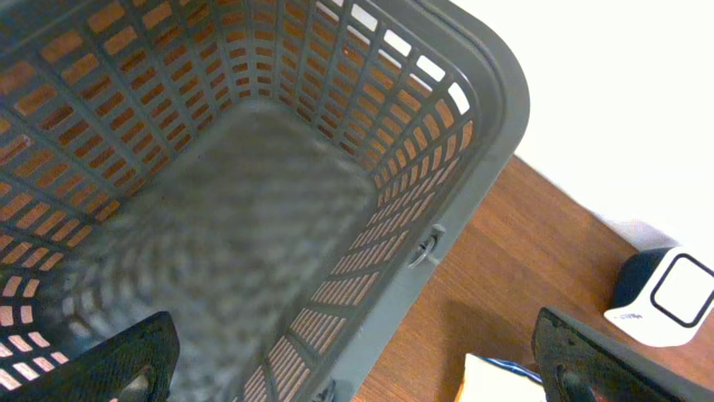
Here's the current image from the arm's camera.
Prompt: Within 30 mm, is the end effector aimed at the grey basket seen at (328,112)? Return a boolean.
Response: false

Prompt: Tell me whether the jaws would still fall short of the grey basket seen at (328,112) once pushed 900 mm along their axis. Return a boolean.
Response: false

